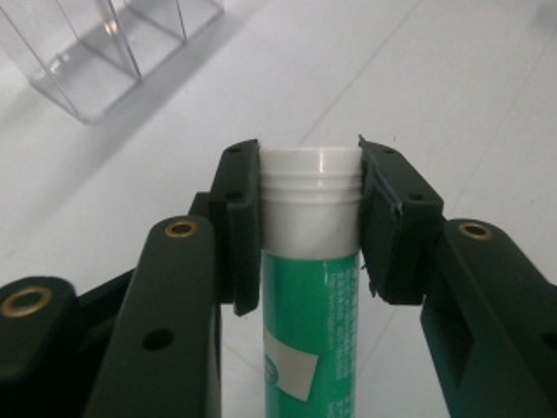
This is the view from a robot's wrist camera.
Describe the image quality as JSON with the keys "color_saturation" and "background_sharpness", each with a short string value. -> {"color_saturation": "muted", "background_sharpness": "soft"}
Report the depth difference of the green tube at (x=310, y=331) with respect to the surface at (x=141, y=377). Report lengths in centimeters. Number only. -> 3.7
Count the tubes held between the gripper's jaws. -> There is one tube held between the jaws.
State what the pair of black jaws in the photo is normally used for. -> Gripping and holding objects
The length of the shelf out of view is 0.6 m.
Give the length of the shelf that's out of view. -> The shelf is 0.6 m long.
